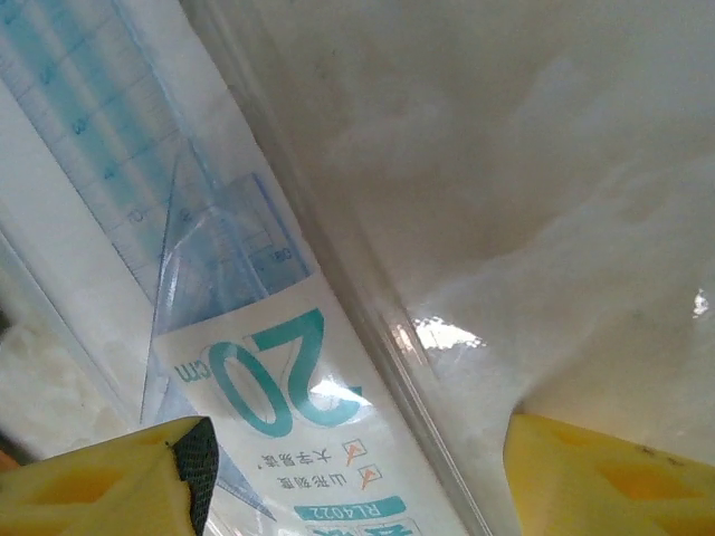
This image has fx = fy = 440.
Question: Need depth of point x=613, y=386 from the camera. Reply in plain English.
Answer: That's 7.9 cm.

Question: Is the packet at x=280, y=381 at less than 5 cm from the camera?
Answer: No.

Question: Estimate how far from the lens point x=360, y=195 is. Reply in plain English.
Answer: Roughly 7.7 cm from the viewpoint.

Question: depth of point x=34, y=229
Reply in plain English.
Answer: The camera is 10.7 cm from point x=34, y=229.

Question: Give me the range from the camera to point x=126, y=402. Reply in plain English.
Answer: It's about 12.7 cm away.

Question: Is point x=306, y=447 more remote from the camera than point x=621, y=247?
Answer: Yes.

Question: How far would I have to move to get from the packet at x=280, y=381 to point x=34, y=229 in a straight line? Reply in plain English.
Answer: They're about 7.3 cm apart.

